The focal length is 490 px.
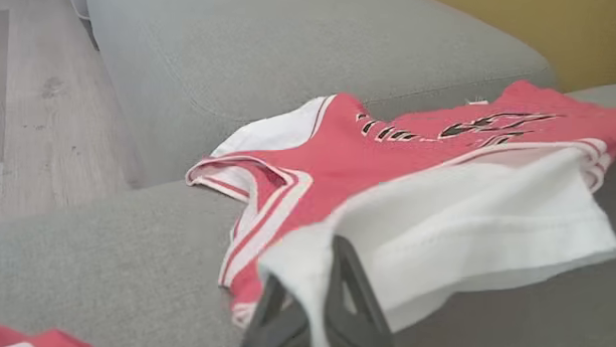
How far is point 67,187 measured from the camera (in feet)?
3.206

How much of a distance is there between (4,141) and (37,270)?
99.9cm

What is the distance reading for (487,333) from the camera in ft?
0.763

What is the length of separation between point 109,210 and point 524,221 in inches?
10.79

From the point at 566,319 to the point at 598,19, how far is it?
623 mm

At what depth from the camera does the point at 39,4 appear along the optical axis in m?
2.004

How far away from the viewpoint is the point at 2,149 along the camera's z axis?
108.2cm

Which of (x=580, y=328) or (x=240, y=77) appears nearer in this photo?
(x=580, y=328)

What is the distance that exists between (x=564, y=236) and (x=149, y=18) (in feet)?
2.508

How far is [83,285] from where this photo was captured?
10.21 inches

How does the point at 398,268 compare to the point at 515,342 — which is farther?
the point at 515,342

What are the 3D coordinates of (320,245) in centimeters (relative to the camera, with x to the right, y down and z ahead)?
(0.2, 1.4, 9.5)

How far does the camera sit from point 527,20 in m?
0.808

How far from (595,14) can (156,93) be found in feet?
2.049

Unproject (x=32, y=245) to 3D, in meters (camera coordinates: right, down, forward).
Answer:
(-0.166, 0.044, 0.294)

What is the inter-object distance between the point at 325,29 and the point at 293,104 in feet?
0.599

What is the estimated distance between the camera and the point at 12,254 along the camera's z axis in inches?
11.32

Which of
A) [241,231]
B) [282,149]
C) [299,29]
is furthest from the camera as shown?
[299,29]

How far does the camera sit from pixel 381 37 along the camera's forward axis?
0.675m

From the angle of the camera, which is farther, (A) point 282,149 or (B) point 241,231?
(A) point 282,149

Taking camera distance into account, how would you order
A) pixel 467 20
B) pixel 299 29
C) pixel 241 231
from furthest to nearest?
pixel 467 20
pixel 299 29
pixel 241 231

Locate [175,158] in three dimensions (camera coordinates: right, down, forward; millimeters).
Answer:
(-156, -17, 586)

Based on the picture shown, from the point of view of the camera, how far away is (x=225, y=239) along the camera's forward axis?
29.2 cm
